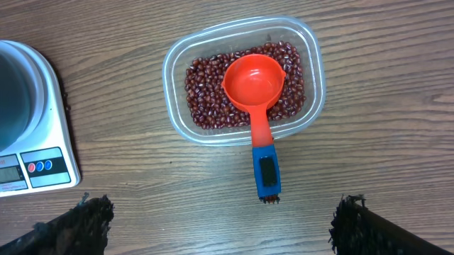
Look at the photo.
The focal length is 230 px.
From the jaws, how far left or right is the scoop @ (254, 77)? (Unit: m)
0.032 metres to the right.
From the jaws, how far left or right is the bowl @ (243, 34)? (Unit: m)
0.017 metres to the right.
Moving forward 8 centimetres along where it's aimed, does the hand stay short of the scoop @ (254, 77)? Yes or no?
yes
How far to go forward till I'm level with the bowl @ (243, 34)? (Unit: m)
0.178 metres from the fingertips.
